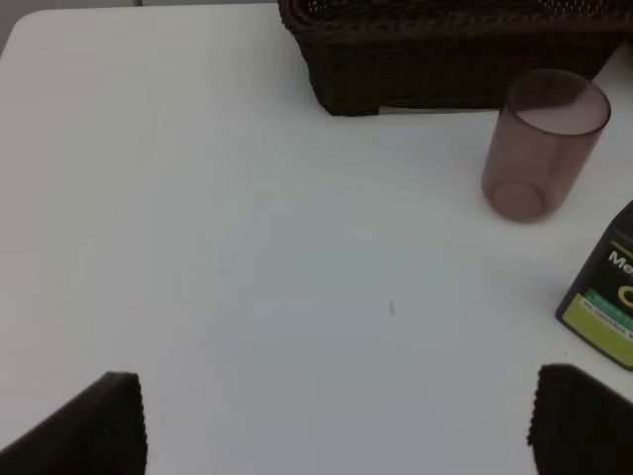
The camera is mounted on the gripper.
Can you tell how far the surface at (350, 31) is from the camera?
Approximately 475 mm
I need the actual distance from the surface at (85, 111) to the surface at (151, 329), not the on-screen one.
Approximately 259 mm
Need depth of the surface at (85, 111) from the camera.
Approximately 572 mm
I'm trying to tell which is farther from the camera, the surface at (390, 34) or the surface at (196, 456).
The surface at (390, 34)
depth from camera for the surface at (151, 329)
Approximately 418 mm
How far would I have to move to get from the surface at (601, 118) to the surface at (496, 144) in a straight line?
Approximately 72 mm
For this image, determine the depth of the surface at (496, 144).
Approximately 451 mm
